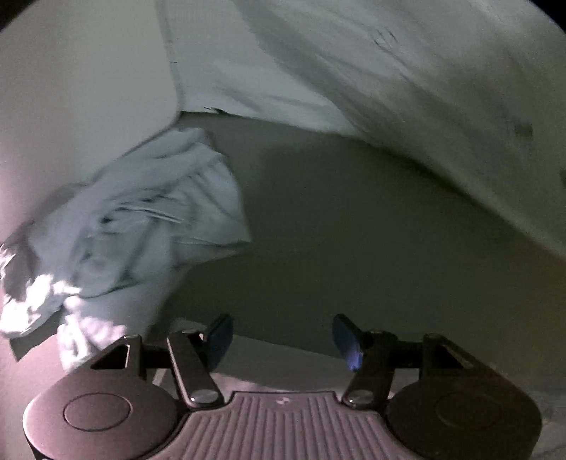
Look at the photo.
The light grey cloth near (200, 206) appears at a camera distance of 25 centimetres.
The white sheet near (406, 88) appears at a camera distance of 26 centimetres.
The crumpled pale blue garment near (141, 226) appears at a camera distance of 20 centimetres.
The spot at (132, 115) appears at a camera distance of 32 centimetres.
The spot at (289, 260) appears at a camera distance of 25 centimetres.
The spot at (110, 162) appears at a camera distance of 33 centimetres.
